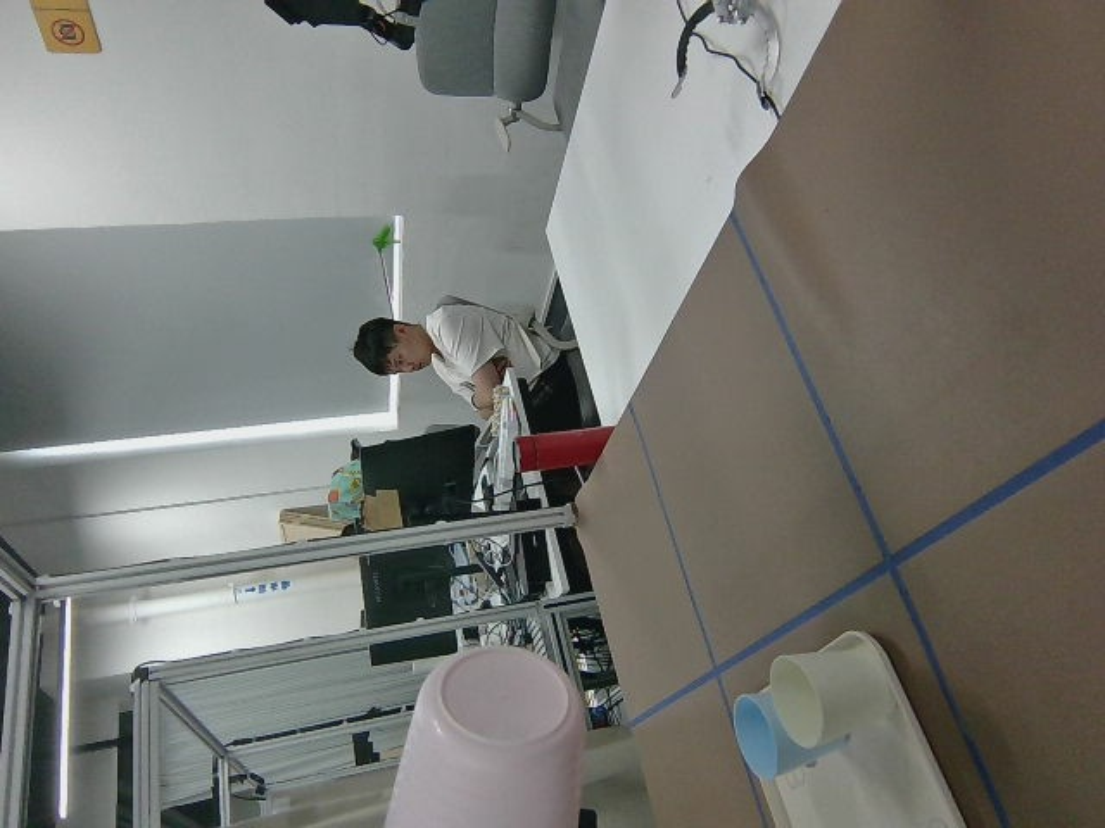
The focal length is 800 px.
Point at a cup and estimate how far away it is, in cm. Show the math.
Pixel: (772, 754)
Opposite edges: (734, 716), (812, 764)
Apparent span = √((812 - 734)² + (764 - 716)²) = 92 px
True span ≈ 8.4 cm
Distance = focal length · true span / apparent span = 800 · 8.4 / 92 = 73.0 cm
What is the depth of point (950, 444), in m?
0.588
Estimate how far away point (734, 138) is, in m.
1.024
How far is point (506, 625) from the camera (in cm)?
239.1
